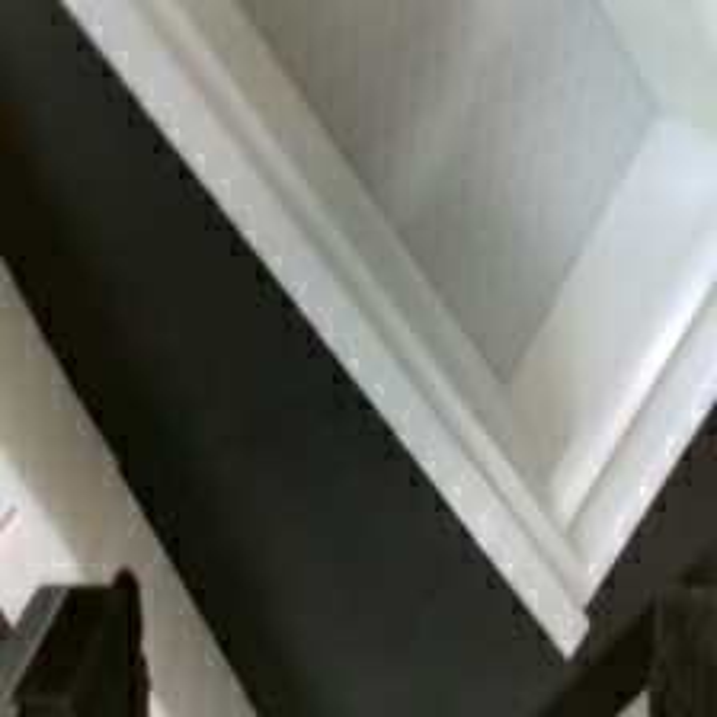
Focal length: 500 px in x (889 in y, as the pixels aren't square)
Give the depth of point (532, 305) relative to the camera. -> 0.154 metres
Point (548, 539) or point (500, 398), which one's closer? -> point (548, 539)
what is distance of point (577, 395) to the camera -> 0.128 metres
